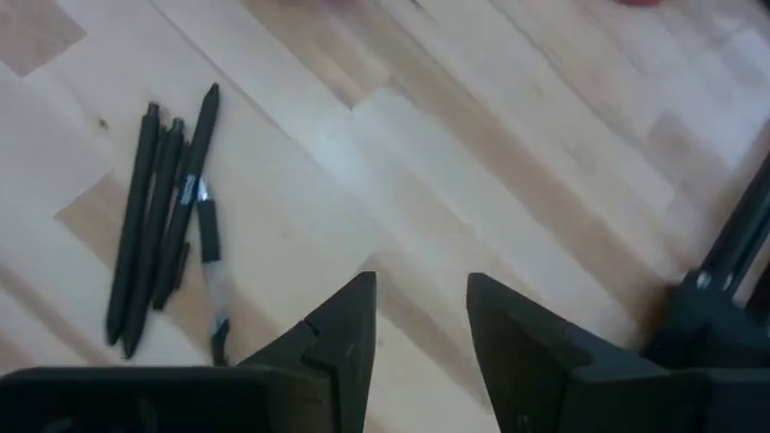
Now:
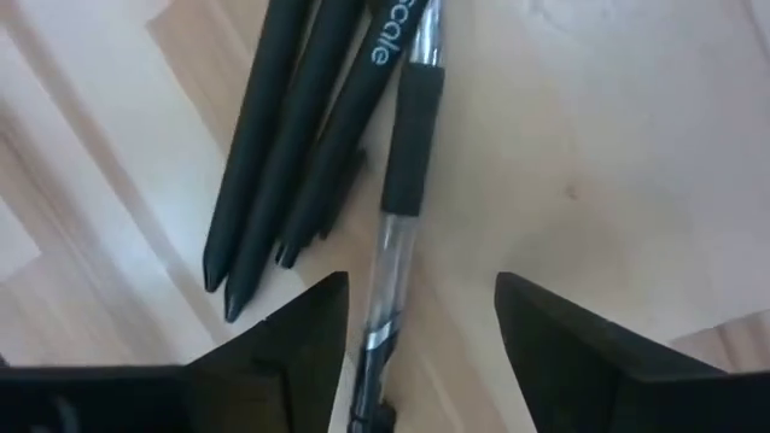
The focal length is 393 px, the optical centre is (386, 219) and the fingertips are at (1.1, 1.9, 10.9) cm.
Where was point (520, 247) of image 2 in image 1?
[257, 243]
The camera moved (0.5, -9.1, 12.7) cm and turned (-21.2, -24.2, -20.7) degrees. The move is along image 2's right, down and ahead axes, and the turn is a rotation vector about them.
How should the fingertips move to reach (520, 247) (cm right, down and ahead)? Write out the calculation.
Match in image 1: (257, 243)
Lens distortion: small
With the camera's turn undone = (257, 243) rotated by (21.2, 24.2, 20.7) degrees = (450, 78)
Shift in y = 78 − 247 = -169 px
Pixels from centre = 78 − 219 = -141 px
Depth = (focal length × move down − pixels from centre × move ahead) ÷ shift = (393 × (-9.1) − (-141) × 12.7) ÷ (-169) = (-3576.3 − (-1790.7)) ÷ (-169) = -1785.6 ÷ (-169) = 10.6 cm
Right of the camera = (x − centre x) × depth ÷ focal length = (520 − 386) × 10.6 ÷ 393 = 3.6 cm
Down from the camera = (y − centre y) × depth ÷ focal length = (247 − 219) × 10.6 ÷ 393 = 0.8 cm
From the fingertips = (right, down, depth) − fingertips = (3.6, 0.8, 10.6) − (1.1, 1.9, 10.9) = (2.5, -1.1, -0.3) cm
Is that point where the fingertips would close? maybe
